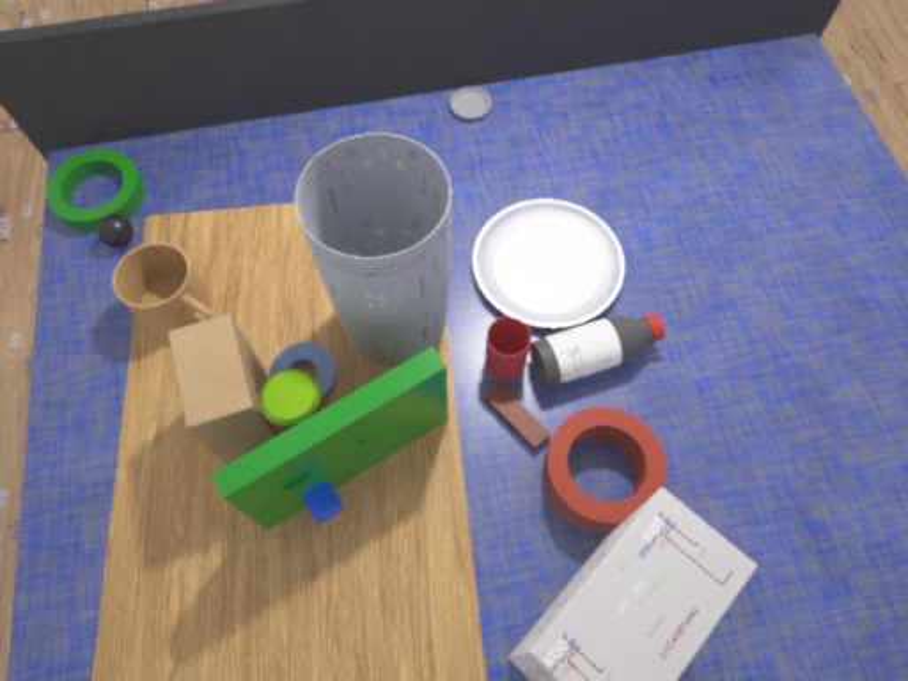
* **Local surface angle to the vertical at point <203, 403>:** 90 degrees
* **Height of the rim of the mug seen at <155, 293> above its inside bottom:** 6 cm
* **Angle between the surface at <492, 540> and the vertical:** 90 degrees
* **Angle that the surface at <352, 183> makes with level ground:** 89 degrees
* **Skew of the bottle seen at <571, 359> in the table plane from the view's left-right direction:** 19 degrees
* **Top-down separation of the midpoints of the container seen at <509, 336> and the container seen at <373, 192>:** 13 cm
